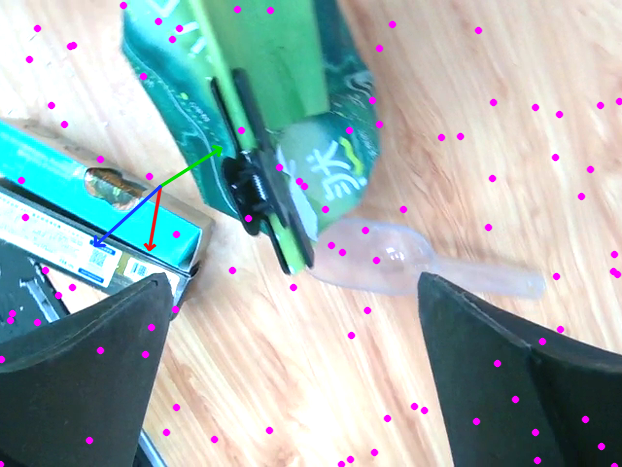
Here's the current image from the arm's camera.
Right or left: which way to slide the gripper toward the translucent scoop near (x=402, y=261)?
right
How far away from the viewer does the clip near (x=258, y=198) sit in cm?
~18.6 cm
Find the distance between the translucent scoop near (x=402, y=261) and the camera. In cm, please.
~38.4 cm
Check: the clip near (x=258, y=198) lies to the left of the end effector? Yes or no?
yes
